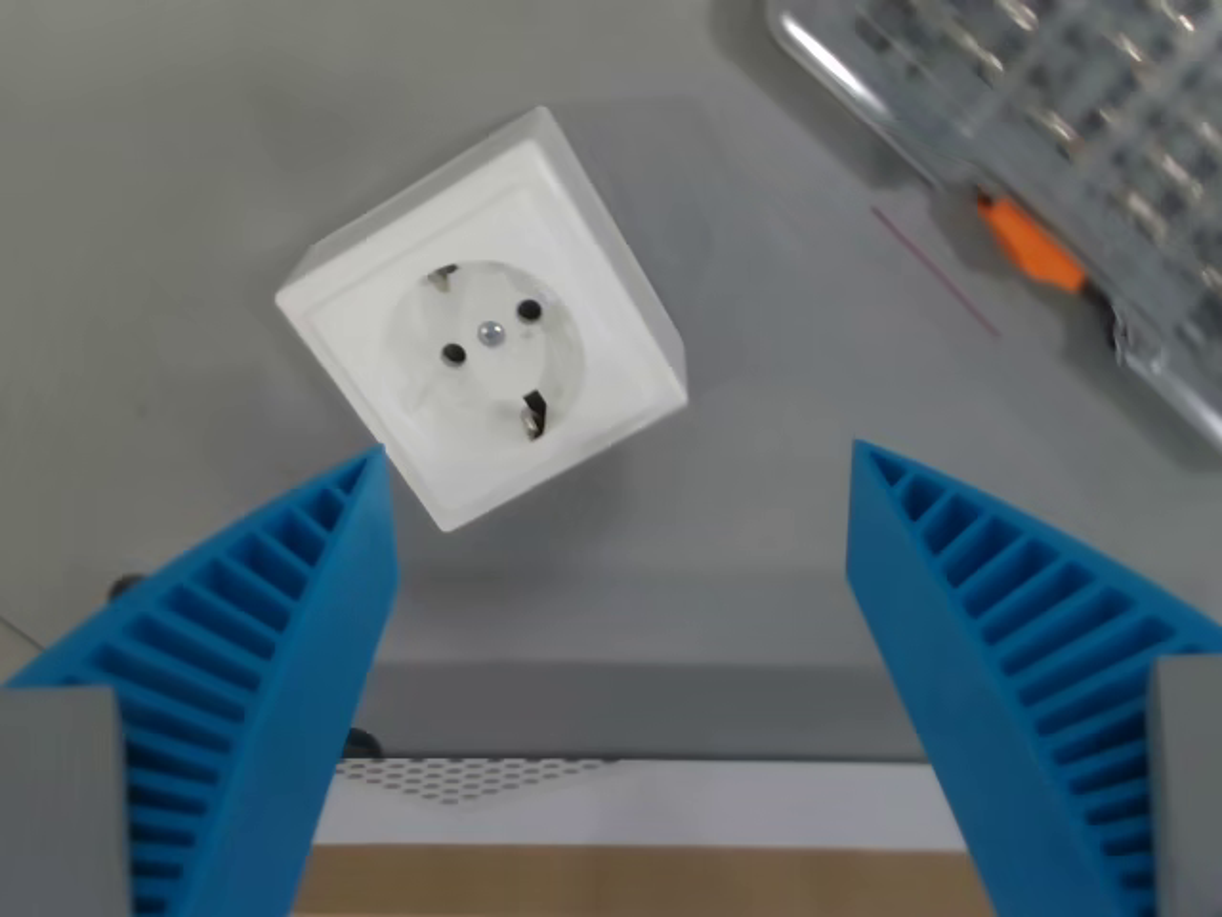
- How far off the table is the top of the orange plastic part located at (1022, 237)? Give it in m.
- 0.019 m
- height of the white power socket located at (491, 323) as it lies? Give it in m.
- 0.050 m
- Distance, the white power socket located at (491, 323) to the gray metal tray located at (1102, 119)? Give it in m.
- 0.134 m
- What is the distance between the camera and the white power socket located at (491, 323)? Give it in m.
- 0.244 m
